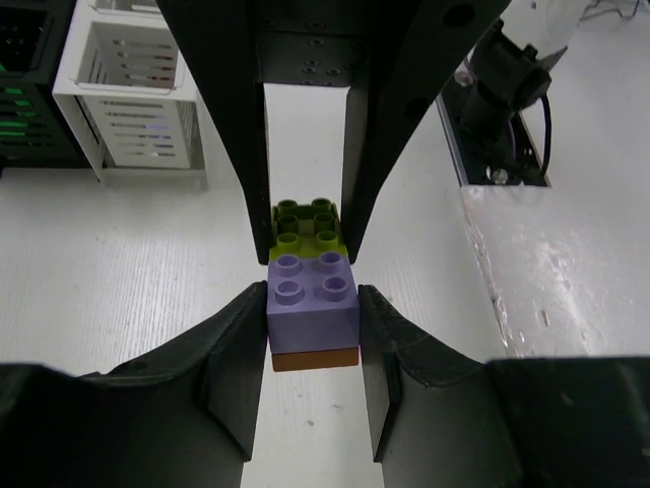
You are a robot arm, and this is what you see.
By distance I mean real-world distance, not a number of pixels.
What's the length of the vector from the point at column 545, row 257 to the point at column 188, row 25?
approx 475 mm
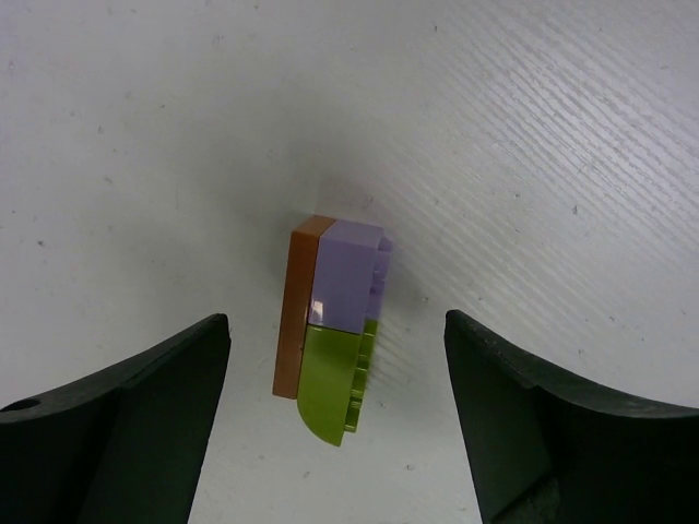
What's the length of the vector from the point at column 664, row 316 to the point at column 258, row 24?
approx 186 mm
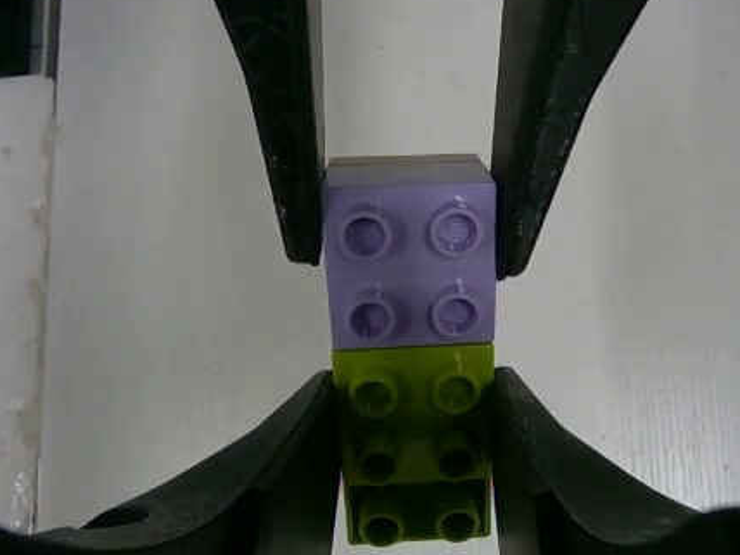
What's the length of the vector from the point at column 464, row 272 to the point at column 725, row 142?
approx 307 mm
